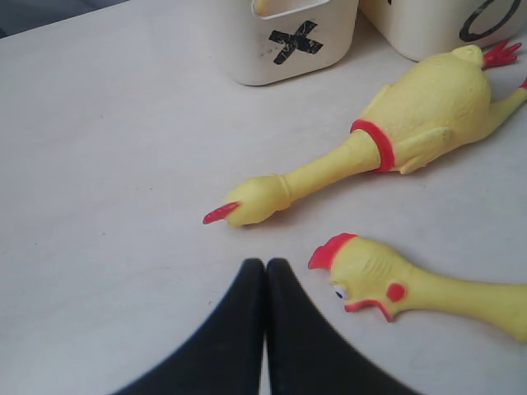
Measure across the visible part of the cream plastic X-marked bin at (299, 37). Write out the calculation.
Real span ≈ 15.6 cm
Edge pixels: (210, 42), (351, 42)
Span in pixels = 351 − 210 = 141 px
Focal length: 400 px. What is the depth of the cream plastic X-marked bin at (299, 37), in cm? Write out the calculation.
Depth = focal length × real span / span in pixels = 400 × 15.6 / 141 = 44.3 cm
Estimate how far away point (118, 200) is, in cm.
40.4
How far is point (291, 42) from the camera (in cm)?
41.3
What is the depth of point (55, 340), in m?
0.337
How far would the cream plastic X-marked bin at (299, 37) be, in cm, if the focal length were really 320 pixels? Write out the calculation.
Depth = focal length × real span / span in pixels = 320 × 15.6 / 141 = 35.4 cm
